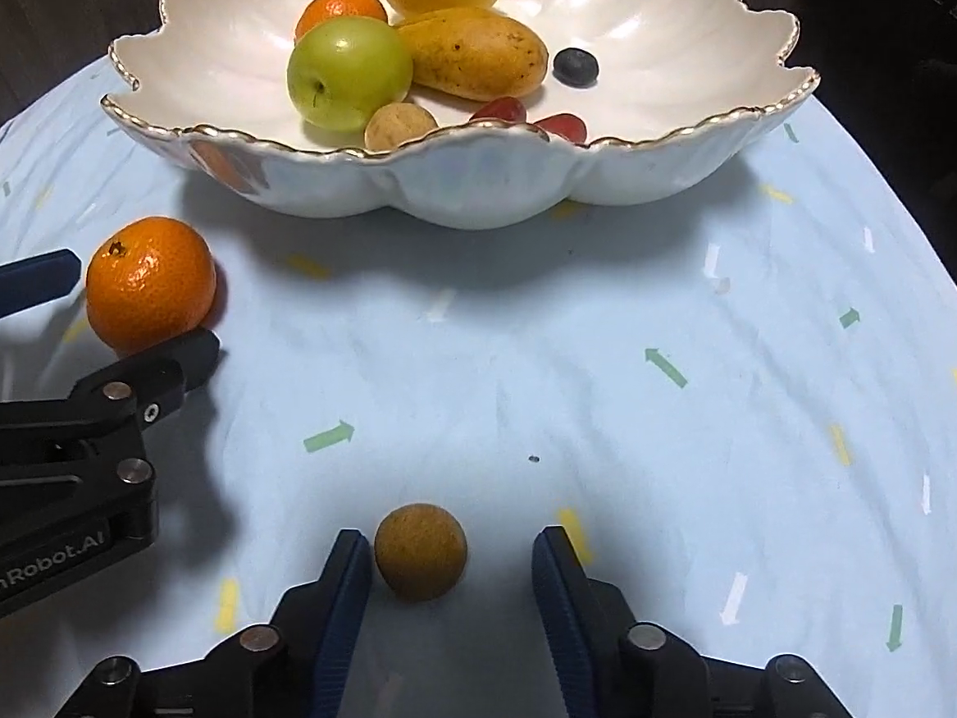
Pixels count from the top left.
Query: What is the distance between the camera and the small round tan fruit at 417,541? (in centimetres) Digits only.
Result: 11.6
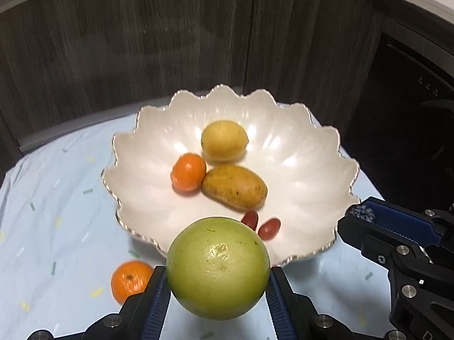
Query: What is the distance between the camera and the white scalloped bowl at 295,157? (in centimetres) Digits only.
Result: 34.4
